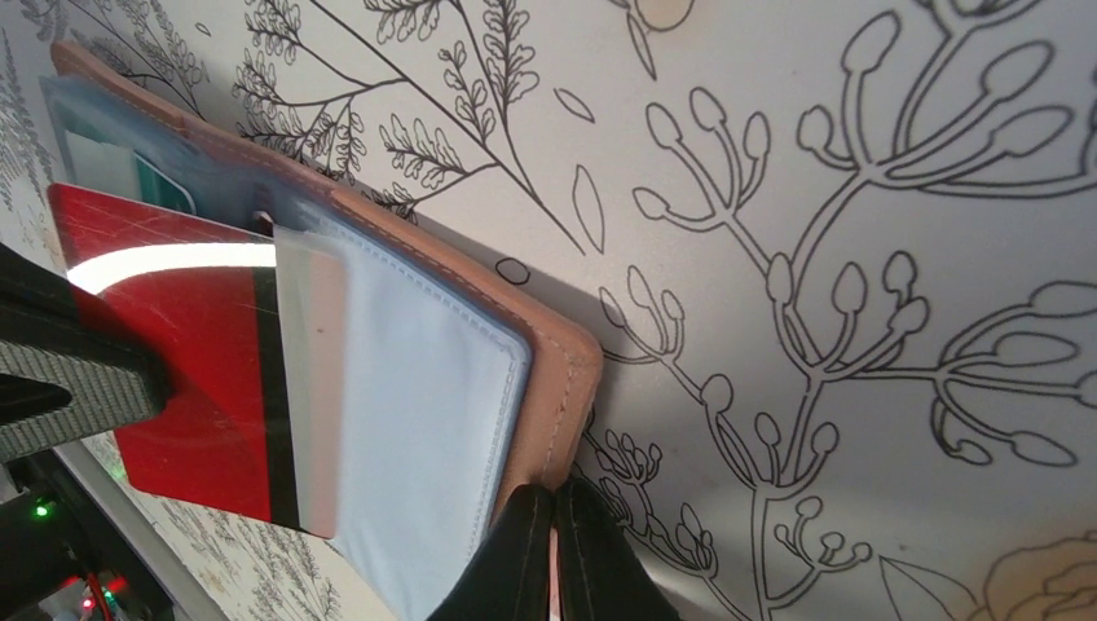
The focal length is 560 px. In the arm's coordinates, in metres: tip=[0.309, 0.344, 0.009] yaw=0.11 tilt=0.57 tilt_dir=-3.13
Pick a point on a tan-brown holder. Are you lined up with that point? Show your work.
Tan-brown holder: at (565, 371)
Going straight down, the gripper lands at: (568, 505)
Gap right in the image ≈ 0.003 m
Gap up in the image ≈ 0.030 m
Image right, in the arm's axes = (cos(yaw), sin(yaw)) = (cos(0.11), sin(0.11)) = (0.994, 0.110)
Image up, in the arm's axes = (-sin(yaw), cos(yaw)) = (-0.110, 0.994)
Move = gap right · image right + gap up · image up = 0.003 · (0.994, 0.110) + 0.030 · (-0.110, 0.994) = (0.000, 0.030) m
Goal = tip + move = (0.309, 0.344) + (0.000, 0.030) = (0.309, 0.374) m
Distance to move = √(0.000² + 0.030²) = 0.030 m
Lined up (within 0.02 m)? 0.030 ≥ 0.02, so no
